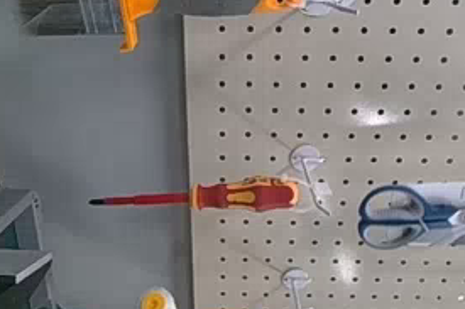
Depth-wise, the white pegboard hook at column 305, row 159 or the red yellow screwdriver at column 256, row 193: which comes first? the red yellow screwdriver
